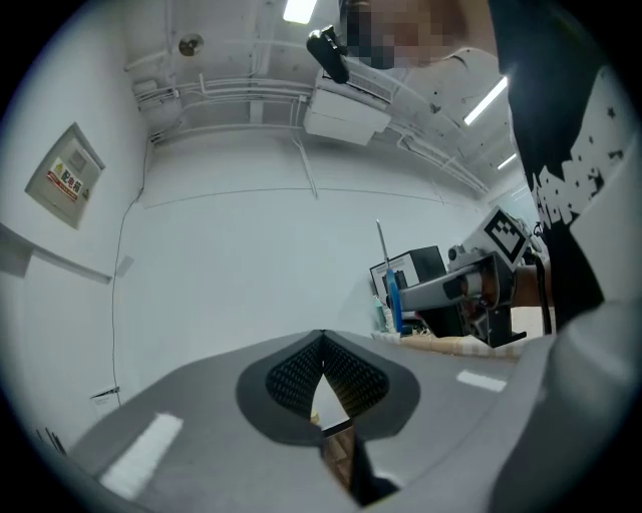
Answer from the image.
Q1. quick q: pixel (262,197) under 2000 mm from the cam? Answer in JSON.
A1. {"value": true}

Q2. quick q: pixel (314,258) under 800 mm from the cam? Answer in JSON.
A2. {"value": false}

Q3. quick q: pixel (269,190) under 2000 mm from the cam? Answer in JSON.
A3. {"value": true}

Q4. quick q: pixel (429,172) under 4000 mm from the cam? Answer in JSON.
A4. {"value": true}

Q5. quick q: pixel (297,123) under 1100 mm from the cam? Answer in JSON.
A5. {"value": false}

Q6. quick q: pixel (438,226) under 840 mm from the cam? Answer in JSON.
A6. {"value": false}

